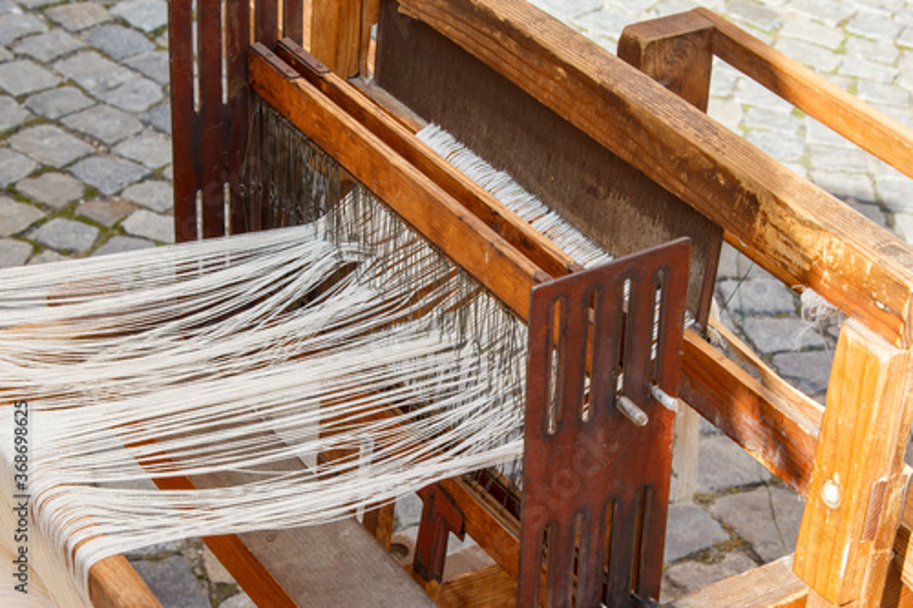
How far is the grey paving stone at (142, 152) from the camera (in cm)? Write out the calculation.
Endpoints: (124, 140), (171, 161)
True span ≈ 19.5 cm
Apparent span = sqrt((171 - 124)^2 + (161 - 140)^2) = 51 px
Focal length ≈ 1210 px
Depth = focal length * true span / apparent span = 1210 * 19.5 / 51 = 462.6 cm
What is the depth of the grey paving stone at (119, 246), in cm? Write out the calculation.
Endpoints: (92, 253), (155, 243)
True span ≈ 21.8 cm
Apparent span = sqrt((155 - 92)^2 + (253 - 243)^2) = 64 px
Depth = focal length * true span / apparent span = 1210 * 21.8 / 64 = 412.2 cm
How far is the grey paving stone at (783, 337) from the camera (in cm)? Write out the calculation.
Endpoints: (747, 338), (821, 335)
True span ≈ 24.2 cm
Apparent span = sqrt((821 - 747)^2 + (338 - 335)^2) = 74 px
Depth = focal length * true span / apparent span = 1210 * 24.2 / 74 = 395.7 cm
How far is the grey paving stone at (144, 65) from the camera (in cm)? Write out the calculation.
Endpoints: (123, 62), (168, 62)
True span ≈ 18.5 cm
Apparent span = 168 - 123 = 45 px
Depth = focal length * true span / apparent span = 1210 * 18.5 / 45 = 497.4 cm
